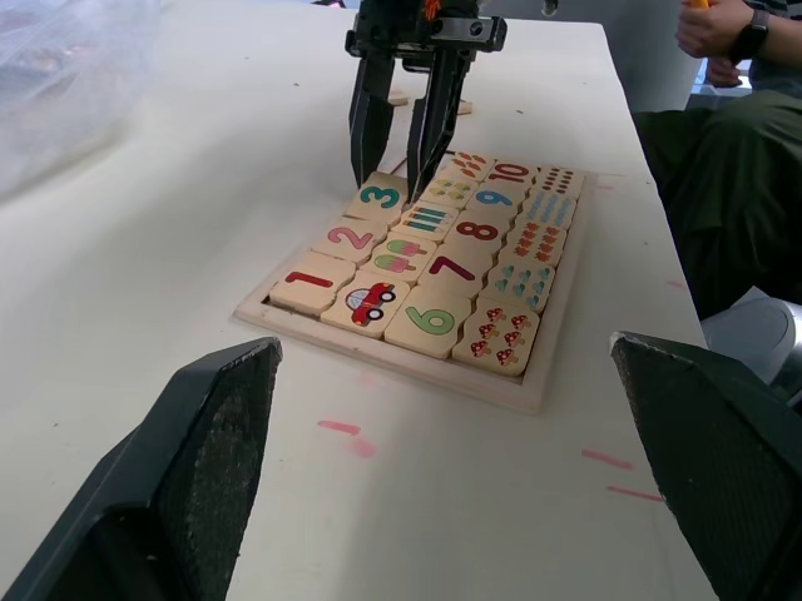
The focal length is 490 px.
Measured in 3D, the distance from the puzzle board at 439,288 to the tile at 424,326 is 25 millimeters.
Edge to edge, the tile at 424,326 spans 26 millimeters.
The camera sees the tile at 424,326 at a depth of 204 millimeters.
